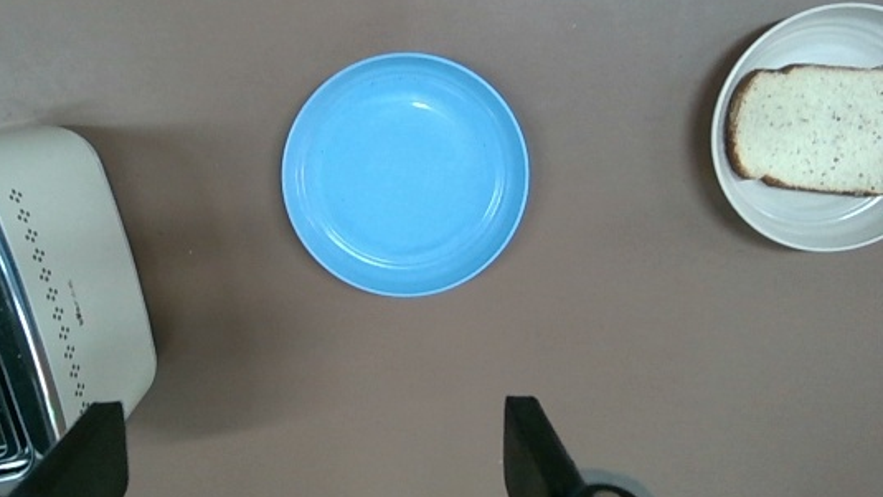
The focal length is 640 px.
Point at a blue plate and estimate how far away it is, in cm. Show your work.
Pixel: (405, 172)
Edge pixels: (281, 175), (528, 175)
Apparent size = 528 − 281 = 247 px
Real size ≈ 20.1 cm
Depth = focal length × real size ÷ apparent size = 640 × 20.1 ÷ 247 = 52.1 cm
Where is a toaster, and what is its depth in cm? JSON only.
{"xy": [27, 265], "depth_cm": 38.7}
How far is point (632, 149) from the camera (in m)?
0.533
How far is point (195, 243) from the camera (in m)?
0.551
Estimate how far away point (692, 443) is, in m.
0.568
